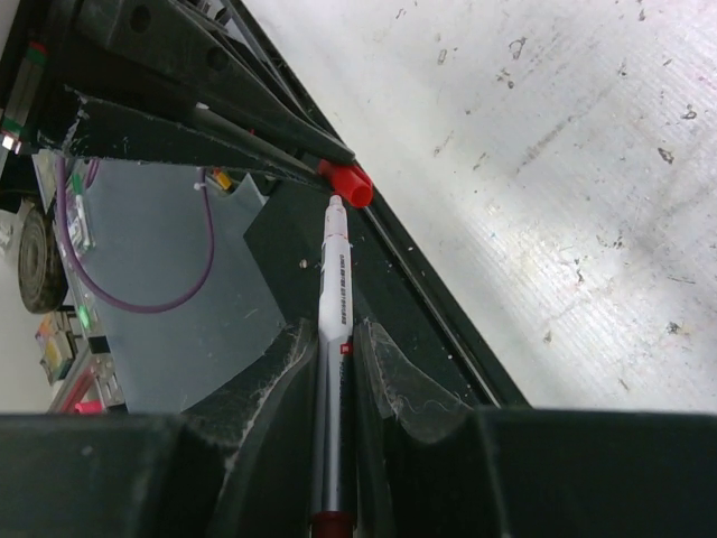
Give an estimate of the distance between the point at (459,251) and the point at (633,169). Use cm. 12.2 centimeters
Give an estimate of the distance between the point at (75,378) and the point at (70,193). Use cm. 33.3 centimeters
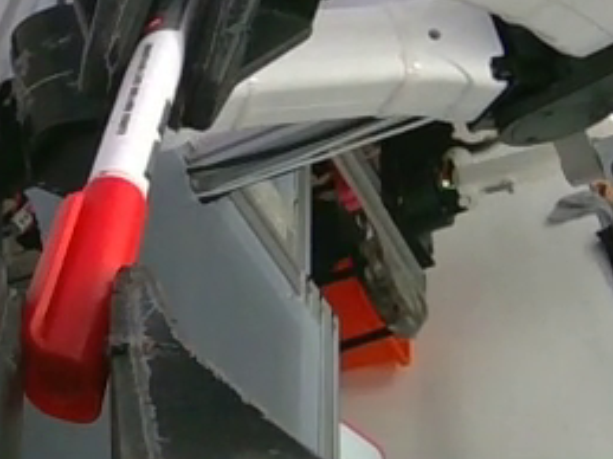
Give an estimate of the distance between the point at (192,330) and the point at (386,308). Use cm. 110.5 centimeters
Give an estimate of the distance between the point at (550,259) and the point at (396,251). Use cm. 145.6 centimeters
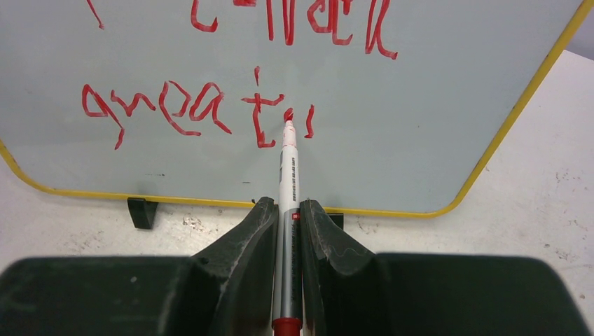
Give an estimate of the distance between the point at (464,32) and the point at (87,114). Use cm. 23.4 centimeters
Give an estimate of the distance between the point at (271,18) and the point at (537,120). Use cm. 36.3 centimeters
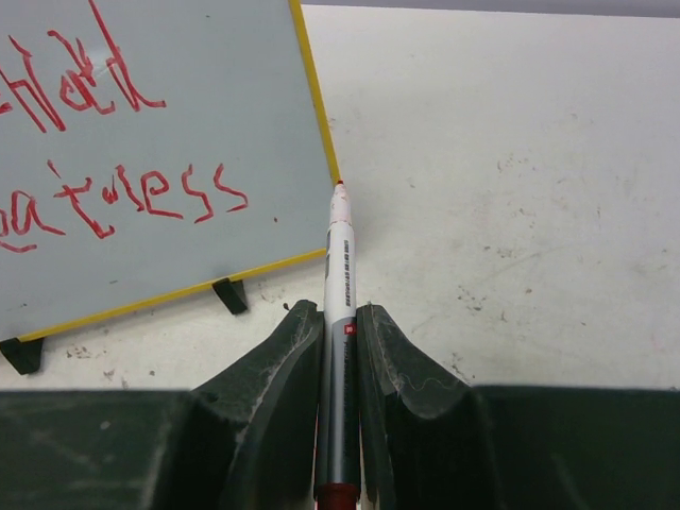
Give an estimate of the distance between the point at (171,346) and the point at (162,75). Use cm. 19.2 centimeters
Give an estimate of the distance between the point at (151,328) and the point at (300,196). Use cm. 15.7 centimeters
